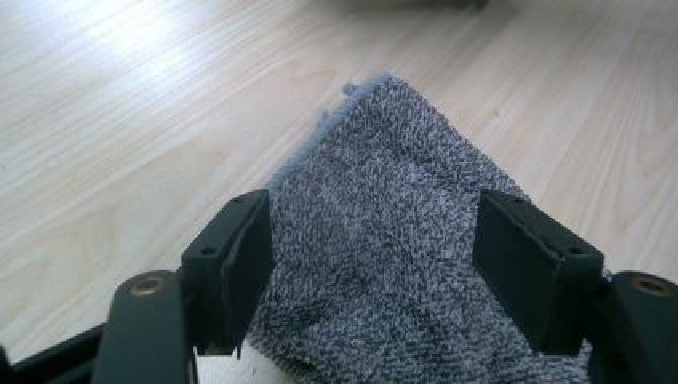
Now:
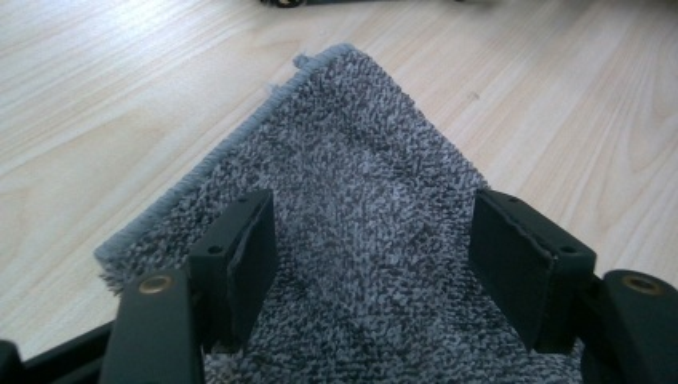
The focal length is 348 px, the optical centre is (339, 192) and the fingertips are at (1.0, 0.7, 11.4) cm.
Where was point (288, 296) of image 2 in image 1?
[352, 293]
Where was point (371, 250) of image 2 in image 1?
[427, 247]
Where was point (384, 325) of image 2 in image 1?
[447, 309]
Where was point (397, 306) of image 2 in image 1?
[456, 292]
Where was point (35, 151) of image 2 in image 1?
[116, 175]
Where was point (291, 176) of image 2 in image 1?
[348, 188]
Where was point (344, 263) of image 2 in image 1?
[403, 259]
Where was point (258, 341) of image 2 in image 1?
[334, 331]
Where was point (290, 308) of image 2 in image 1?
[354, 302]
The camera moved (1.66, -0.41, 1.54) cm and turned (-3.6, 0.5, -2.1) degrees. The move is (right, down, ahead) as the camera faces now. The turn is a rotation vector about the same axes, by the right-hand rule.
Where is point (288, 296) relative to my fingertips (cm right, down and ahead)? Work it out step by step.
Same point in image 1: (352, 293)
Lens distortion: small
With the camera's turn undone = (352, 293) rotated by (3.6, -0.5, 2.1) degrees = (346, 270)
Shift in x = 346 - 288 = 58 px
Pixels from centre = 346 - 339 = 7 px
Depth = (focal length * move right - pixels from centre * move ahead) / shift = (348 * 1.66 - 7 * 1.54) / 58 = (577.68 - 10.78) / 58 = 566.9 / 58 = 9.8 cm
Right of the camera = (x - centre x) * depth / focal length = (288 - 339) * 9.8 / 348 = -1.4 cm
Down from the camera = (y - centre y) * depth / focal length = (296 - 192) * 9.8 / 348 = 2.9 cm
From the fingertips = (right, down, depth) - fingertips = (-1.4, 2.9, 9.8) - (1.0, 0.7, 11.4) = (-2.4, 2.2, -1.6) cm
Between the fingers? maybe
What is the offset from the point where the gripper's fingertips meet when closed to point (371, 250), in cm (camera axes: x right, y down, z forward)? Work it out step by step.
Same point in image 1: (427, 247)
Lens distortion: small
With the camera's turn undone = (427, 247) rotated by (3.6, -0.5, 2.1) degrees = (421, 228)
Shift in x = 421 - 371 = 50 px
Pixels from centre = 421 - 339 = 82 px
Depth = (focal length * move right - pixels from centre * move ahead) / shift = (348 * 1.66 - 82 * 1.54) / 50 = (577.68 - 126.28) / 50 = 451.4 / 50 = 9.0 cm
Right of the camera = (x - centre x) * depth / focal length = (371 - 339) * 9.0 / 348 = 0.8 cm
Down from the camera = (y - centre y) * depth / focal length = (250 - 192) * 9.0 / 348 = 1.5 cm
From the fingertips = (right, down, depth) - fingertips = (0.8, 1.5, 9.0) - (1.0, 0.7, 11.4) = (-0.2, 0.8, -2.4) cm
Between the fingers? yes
